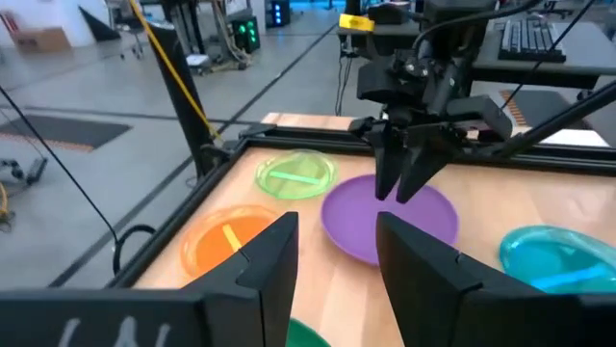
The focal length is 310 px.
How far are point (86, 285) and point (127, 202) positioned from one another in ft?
2.11

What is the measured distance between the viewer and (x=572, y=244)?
409 mm

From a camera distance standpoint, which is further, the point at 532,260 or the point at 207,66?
the point at 207,66

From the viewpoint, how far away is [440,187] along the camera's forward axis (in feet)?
1.78

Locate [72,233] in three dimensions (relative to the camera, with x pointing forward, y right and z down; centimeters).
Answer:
(182.1, -140.6, 33.3)

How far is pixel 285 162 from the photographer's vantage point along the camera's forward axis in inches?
25.04

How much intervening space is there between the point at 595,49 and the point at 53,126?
4.13m

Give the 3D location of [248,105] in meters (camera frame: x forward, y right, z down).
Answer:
(3.366, -0.669, -0.772)

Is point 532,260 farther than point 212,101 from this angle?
No

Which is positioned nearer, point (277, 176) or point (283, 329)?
point (283, 329)

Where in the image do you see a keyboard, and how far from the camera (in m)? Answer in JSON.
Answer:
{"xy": [539, 36], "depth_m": 0.970}

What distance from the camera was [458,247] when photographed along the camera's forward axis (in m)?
0.43

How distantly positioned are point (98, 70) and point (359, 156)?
5.61 meters

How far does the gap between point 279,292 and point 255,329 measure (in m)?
0.02

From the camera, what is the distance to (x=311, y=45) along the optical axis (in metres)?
5.34

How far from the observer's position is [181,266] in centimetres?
43.3

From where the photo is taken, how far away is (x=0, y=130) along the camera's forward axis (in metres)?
3.09

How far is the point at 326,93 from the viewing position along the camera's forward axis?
3.52 metres
